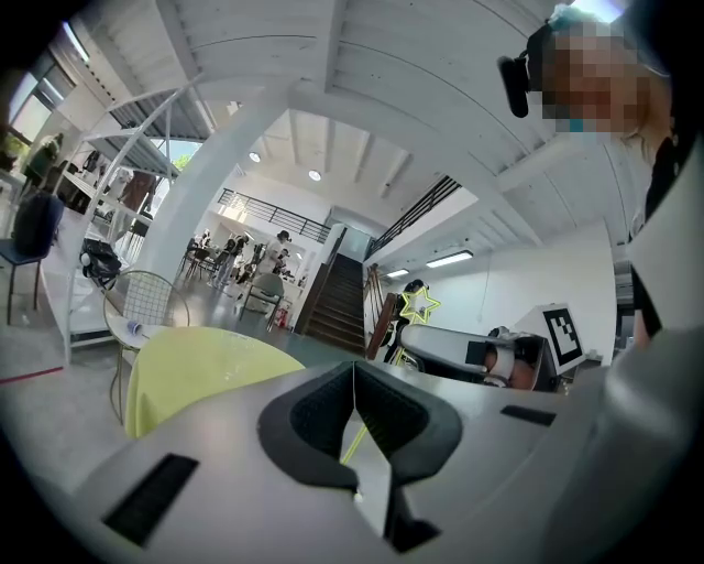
**Question:** Report the depth value at the point at (300,183).
(1) 677 cm
(2) 311 cm
**Answer:** (1)

**Question:** Report the depth value at the point at (414,207).
(1) 207 cm
(2) 60 cm
(3) 112 cm
(4) 385 cm
**Answer:** (4)

**Question:** Report the depth value at the point at (306,195).
(1) 189 cm
(2) 99 cm
(3) 360 cm
(4) 688 cm
**Answer:** (4)

**Question:** Report the depth value at the point at (277,311).
(1) 262 cm
(2) 439 cm
**Answer:** (1)

**Question:** Report the depth value at the point at (260,293).
(1) 229 cm
(2) 151 cm
**Answer:** (1)

**Question:** Report the depth value at the point at (492,258).
(1) 132 cm
(2) 238 cm
**Answer:** (2)

**Question:** the depth at the point at (255,140)?
(1) 108 cm
(2) 185 cm
(3) 318 cm
(4) 547 cm
**Answer:** (1)

**Question:** What is the Euclidean distance between the point at (255,140) and the point at (300,183)?
(1) 396 cm
(2) 670 cm
(3) 1134 cm
**Answer:** (2)

